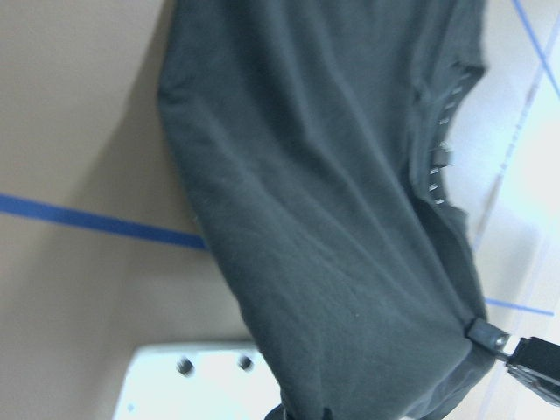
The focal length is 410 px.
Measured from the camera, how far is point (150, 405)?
29.5cm

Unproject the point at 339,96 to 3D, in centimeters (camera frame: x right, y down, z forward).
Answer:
(4.8, -9.4, 33.0)

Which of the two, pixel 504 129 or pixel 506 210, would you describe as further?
pixel 506 210

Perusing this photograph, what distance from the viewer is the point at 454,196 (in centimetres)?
53.3

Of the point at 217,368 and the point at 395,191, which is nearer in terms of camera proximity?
the point at 217,368

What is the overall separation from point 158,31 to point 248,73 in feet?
0.199

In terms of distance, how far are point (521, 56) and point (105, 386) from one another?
25.59 inches

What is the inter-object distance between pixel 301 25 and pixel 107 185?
0.563 feet

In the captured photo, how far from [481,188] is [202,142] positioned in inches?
18.48

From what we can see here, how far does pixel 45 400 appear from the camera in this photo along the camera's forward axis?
25.2 centimetres

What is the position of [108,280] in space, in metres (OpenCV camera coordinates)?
(-0.109, 0.043, 0.259)

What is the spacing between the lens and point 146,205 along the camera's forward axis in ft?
0.865

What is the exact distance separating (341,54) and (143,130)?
0.174 meters

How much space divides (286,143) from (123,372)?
199 millimetres

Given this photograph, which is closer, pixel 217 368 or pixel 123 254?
pixel 123 254

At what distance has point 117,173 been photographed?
24.8cm

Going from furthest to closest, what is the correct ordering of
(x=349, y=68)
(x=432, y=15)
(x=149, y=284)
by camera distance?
(x=432, y=15) > (x=349, y=68) > (x=149, y=284)

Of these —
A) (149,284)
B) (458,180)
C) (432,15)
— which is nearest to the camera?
(149,284)

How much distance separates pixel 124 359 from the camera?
0.280 meters

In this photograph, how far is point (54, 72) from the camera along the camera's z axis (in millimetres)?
214

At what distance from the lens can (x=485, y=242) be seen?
647 mm

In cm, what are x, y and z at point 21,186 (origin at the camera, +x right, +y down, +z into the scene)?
(-13.8, -1.4, 21.7)

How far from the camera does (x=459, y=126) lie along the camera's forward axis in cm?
49.8
